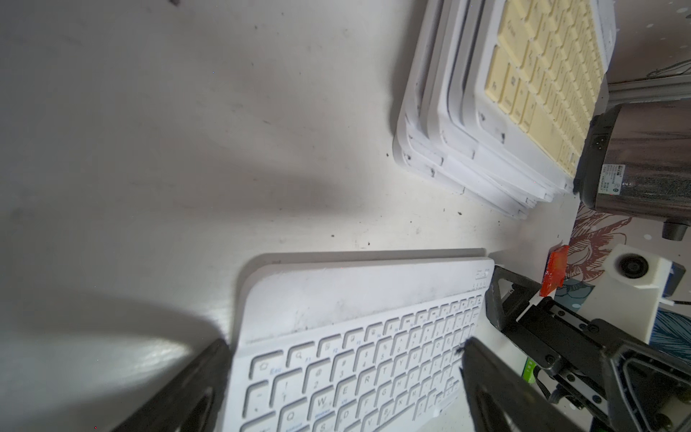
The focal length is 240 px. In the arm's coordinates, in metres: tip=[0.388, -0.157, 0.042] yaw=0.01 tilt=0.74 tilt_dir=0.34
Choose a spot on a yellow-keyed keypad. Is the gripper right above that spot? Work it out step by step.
Yellow-keyed keypad: pixel (545, 74)
Going straight down, the gripper lands at: (310, 315)
Gap right in the image: about 0.141 m
Gap up in the image: about 0.110 m
Image right, in the arm's axes = (cos(yaw), sin(yaw)) = (cos(0.01), sin(0.01)) = (1.000, 0.010)
Image up, in the arm's axes = (-sin(yaw), cos(yaw)) = (-0.010, 1.000)
Move = gap right * image right + gap up * image up = 0.141 * (1.000, 0.010) + 0.110 * (-0.010, 1.000) = (0.140, 0.111) m
Target = tip + move = (0.388, -0.157) + (0.140, 0.111) = (0.528, -0.046) m
Distance to move = sqrt(0.140^2 + 0.111^2) = 0.179 m
Lined up (within 0.02 m)? 0.179 >= 0.02, so no
